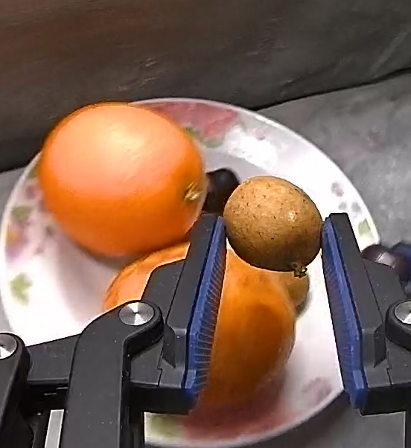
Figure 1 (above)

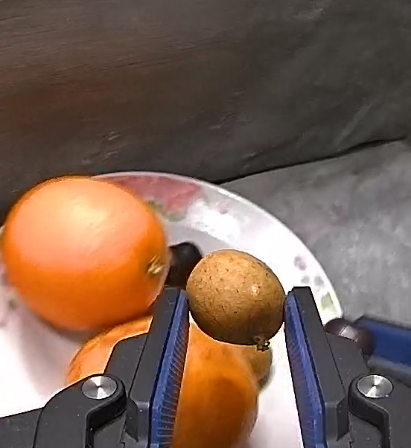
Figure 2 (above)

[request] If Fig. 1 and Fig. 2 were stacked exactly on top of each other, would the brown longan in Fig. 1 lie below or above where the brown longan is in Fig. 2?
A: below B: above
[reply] B
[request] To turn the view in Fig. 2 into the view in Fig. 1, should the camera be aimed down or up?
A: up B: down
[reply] B
